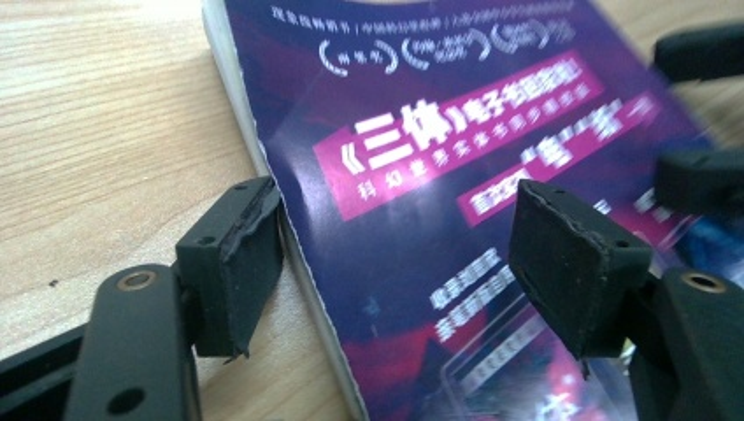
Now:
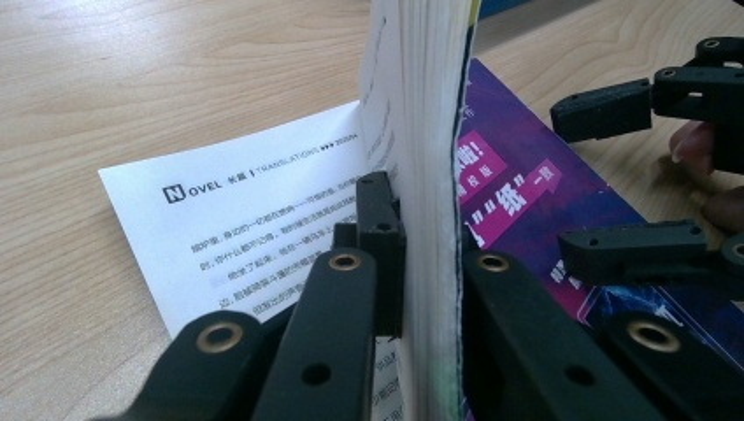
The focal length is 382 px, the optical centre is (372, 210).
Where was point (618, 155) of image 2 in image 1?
[720, 107]
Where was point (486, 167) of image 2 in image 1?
[585, 85]
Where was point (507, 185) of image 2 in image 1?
[605, 106]
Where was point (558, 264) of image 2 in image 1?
[648, 192]
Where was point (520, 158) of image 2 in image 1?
[618, 86]
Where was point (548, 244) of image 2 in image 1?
[636, 173]
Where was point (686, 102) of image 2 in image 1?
out of view
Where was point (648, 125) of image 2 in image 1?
out of view
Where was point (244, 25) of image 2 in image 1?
out of view
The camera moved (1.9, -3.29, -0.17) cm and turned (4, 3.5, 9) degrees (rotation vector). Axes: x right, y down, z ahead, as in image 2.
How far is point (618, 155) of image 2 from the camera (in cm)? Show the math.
Match in image 1: (720, 107)
Lens distortion: small
Corrected for the turn = (720, 107) rotated by (-4, -3.5, -9) degrees = (657, 92)
Parallax in y = 92 - 155 = -63 px
Pixels from centre = 92 - 210 = -118 px
Depth = (focal length · move down - pixels from centre · move ahead) / parallax = (382 · (-3.29) - (-118) · (-0.17)) / (-63) = (-1256.78 - 20.06) / (-63) = -1276.84 / (-63) = 20.3 cm
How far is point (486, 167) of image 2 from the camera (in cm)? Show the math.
Match in image 1: (585, 85)
Lens distortion: small
Corrected for the turn = (585, 85) rotated by (-4, -3.5, -9) degrees = (532, 89)
Parallax in y = 89 - 167 = -78 px
Pixels from centre = 89 - 210 = -121 px
Depth = (focal length · move down - pixels from centre · move ahead) / parallax = (382 · (-3.29) - (-121) · (-0.17)) / (-78) = (-1256.78 - 20.57) / (-78) = -1277.35 / (-78) = 16.4 cm
